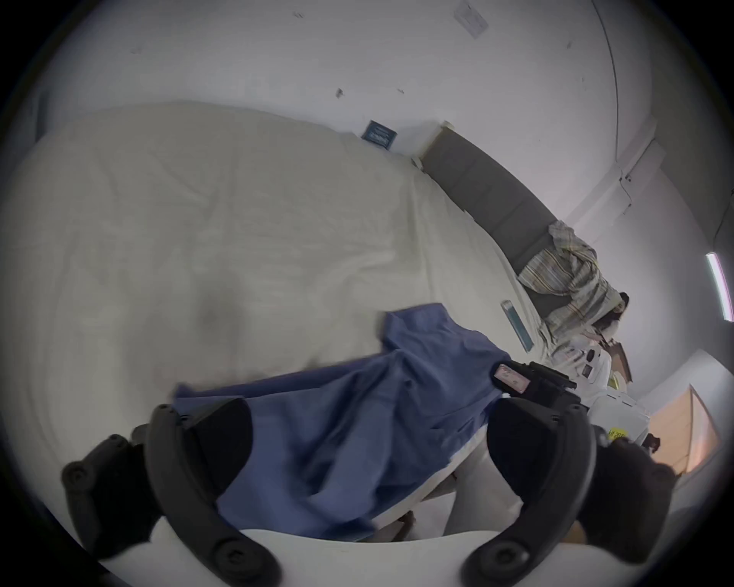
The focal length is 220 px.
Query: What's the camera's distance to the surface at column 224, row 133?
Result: Roughly 14.2in
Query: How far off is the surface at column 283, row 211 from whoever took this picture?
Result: Roughly 12.2in
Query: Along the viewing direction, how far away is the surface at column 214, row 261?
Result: Roughly 8.2in
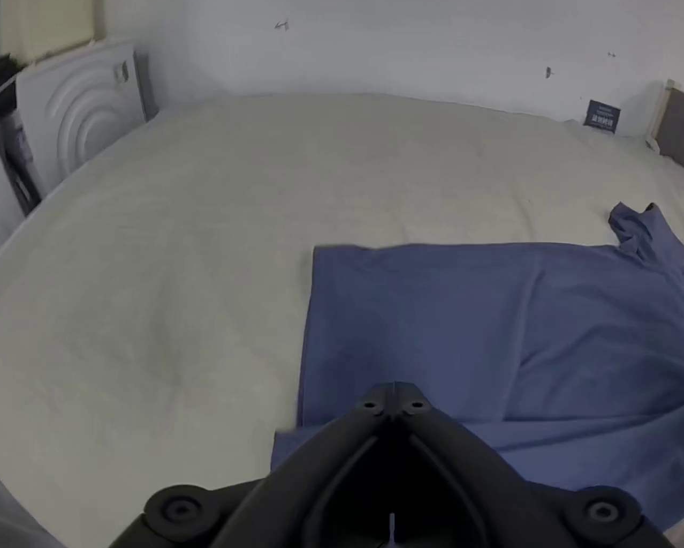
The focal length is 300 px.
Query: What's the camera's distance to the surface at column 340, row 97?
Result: Roughly 33.4in
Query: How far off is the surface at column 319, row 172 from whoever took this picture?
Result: Roughly 18.3in
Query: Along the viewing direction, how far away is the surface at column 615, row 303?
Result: Roughly 10.1in
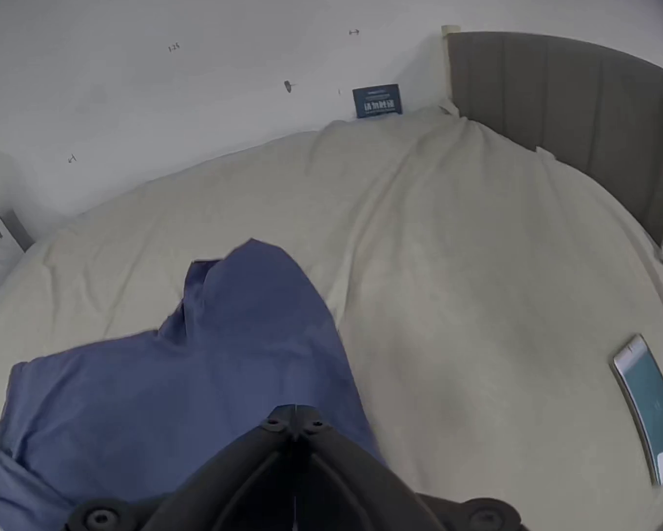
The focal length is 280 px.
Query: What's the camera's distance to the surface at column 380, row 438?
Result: Roughly 7.8in
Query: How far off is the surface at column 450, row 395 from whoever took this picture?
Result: Roughly 8.4in
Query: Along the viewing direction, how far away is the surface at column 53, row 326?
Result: Roughly 13.7in
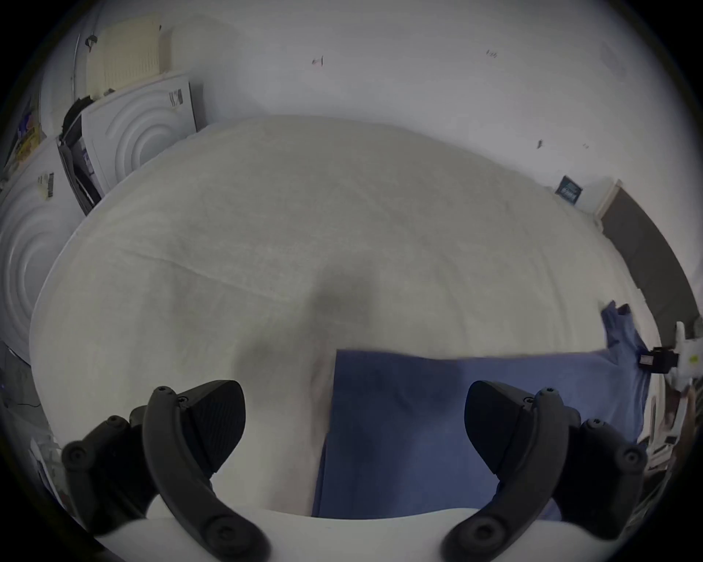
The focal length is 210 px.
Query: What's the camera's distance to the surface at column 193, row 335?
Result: Roughly 5.2in
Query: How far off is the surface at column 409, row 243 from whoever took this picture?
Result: Roughly 8.3in
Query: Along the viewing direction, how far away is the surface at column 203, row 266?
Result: Roughly 6.7in
